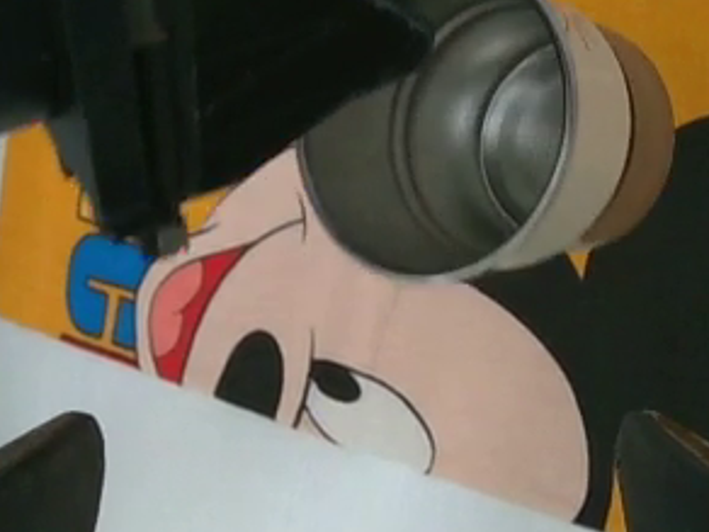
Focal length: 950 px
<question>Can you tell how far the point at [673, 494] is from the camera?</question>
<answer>4.8 inches.</answer>
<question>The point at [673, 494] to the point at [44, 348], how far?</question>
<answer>Somewhere around 19.4 inches.</answer>
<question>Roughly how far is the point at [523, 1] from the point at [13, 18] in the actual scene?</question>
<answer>Close to 4.9 inches.</answer>
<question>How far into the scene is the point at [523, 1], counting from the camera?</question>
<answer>The camera is 9.3 inches from the point at [523, 1].</answer>
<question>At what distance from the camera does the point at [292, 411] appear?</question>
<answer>It's 18.4 inches away.</answer>
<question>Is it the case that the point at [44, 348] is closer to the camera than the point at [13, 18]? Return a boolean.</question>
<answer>False</answer>
